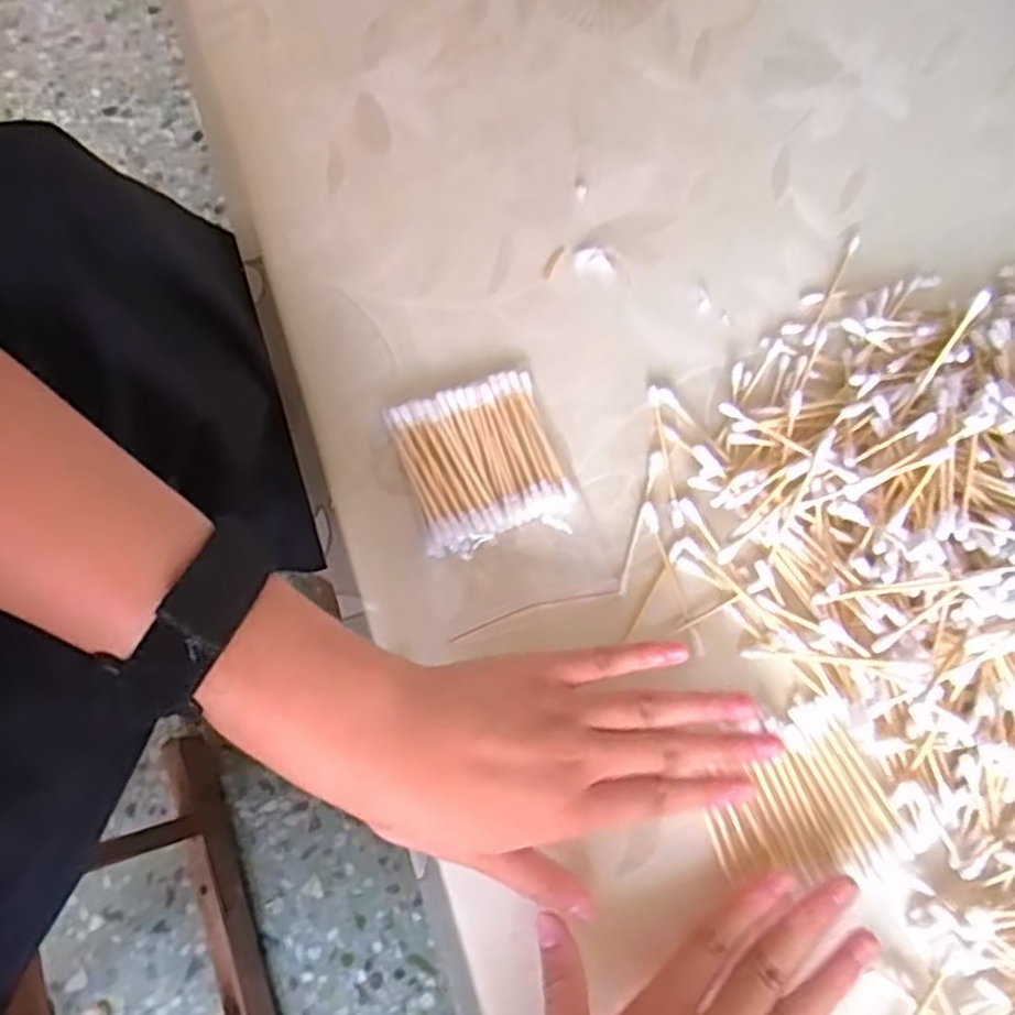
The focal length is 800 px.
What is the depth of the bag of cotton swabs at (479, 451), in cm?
36.1
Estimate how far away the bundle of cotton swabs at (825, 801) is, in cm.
32.2
